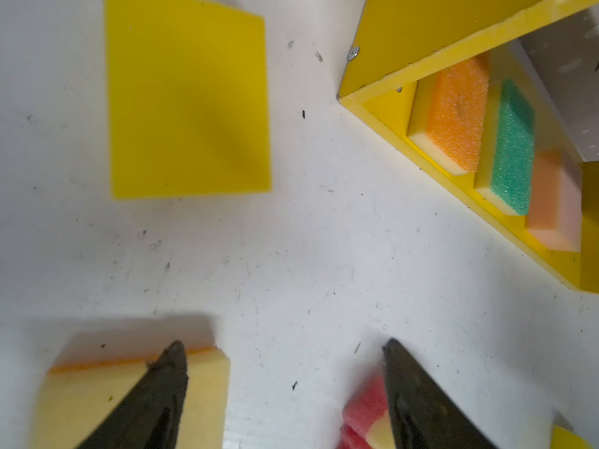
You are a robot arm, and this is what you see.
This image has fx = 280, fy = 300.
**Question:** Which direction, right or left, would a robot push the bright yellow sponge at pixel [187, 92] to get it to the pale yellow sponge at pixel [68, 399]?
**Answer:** left

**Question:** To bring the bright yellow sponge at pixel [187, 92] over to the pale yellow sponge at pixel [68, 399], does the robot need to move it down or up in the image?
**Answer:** down

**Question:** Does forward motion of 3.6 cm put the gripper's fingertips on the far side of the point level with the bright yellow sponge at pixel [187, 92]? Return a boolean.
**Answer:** false

